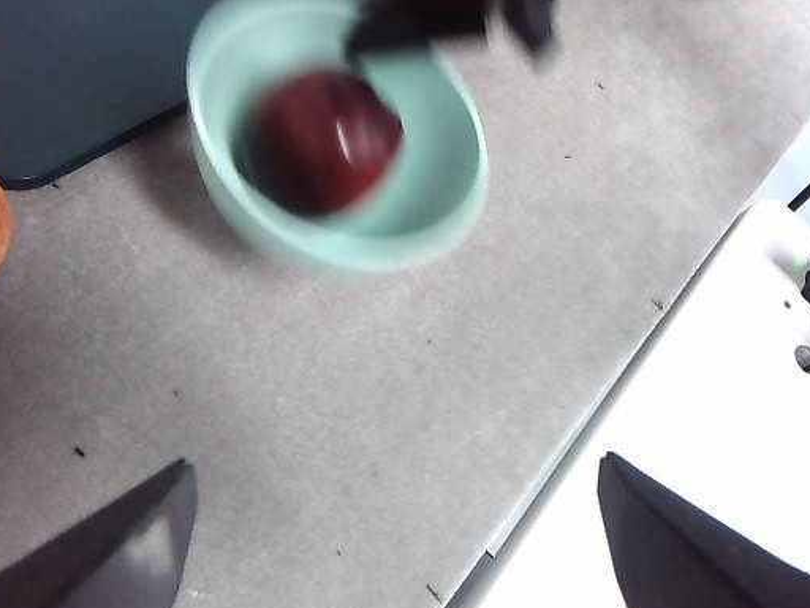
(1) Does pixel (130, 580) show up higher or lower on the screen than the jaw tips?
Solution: lower
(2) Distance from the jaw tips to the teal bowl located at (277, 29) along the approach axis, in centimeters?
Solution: 25.7 centimeters
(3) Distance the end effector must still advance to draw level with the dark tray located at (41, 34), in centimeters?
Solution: 26.5 centimeters
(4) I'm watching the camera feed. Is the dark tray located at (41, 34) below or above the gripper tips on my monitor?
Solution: above
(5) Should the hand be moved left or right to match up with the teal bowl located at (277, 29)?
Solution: left
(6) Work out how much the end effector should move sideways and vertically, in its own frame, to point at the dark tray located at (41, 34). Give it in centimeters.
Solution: 17.3 centimeters left / 7.1 centimeters up
